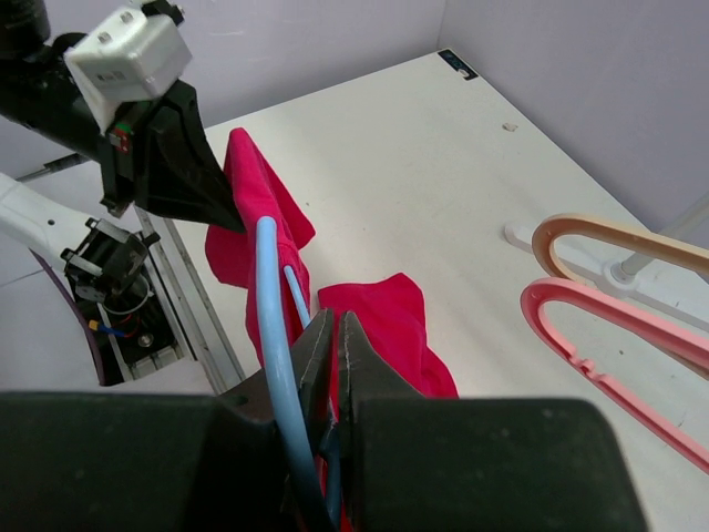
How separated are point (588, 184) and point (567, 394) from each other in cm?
40.8

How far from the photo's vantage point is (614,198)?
774mm

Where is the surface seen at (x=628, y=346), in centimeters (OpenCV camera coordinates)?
(40.0, 10.8, 62.8)

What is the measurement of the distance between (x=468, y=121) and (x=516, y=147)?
110 mm

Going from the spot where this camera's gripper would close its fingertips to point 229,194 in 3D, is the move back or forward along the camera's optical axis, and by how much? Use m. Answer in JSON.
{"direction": "forward", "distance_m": 0.193}

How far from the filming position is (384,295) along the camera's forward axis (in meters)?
0.638

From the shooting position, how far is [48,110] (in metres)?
0.275

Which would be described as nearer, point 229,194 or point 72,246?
point 229,194

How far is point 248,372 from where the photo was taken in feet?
1.905

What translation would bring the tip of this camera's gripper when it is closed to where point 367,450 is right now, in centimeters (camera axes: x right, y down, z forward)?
(0.7, -0.4, -11.8)

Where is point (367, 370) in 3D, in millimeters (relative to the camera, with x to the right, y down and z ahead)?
(3, 21, 92)

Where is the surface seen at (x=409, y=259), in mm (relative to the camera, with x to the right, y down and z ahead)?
(86, -20, 686)

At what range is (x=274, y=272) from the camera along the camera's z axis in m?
0.083

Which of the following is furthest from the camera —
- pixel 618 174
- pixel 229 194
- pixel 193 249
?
pixel 618 174

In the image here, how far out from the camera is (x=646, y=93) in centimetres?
66.6

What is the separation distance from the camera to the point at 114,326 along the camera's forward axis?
1.940ft

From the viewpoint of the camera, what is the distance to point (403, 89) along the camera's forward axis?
2.954ft

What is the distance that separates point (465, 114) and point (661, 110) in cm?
33.3

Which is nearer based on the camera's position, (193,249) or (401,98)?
(193,249)

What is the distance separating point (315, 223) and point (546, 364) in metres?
0.410

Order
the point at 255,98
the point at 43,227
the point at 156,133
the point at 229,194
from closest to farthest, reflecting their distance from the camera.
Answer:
1. the point at 156,133
2. the point at 229,194
3. the point at 43,227
4. the point at 255,98

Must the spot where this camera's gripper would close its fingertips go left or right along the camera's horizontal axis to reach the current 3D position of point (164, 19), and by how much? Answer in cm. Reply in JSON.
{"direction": "left", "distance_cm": 9.3}

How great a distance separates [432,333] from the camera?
0.625 m

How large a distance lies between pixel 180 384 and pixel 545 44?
830 mm

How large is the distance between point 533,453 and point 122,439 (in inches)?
1.17

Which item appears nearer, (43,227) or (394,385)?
(394,385)

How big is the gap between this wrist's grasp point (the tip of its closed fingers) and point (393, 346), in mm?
443
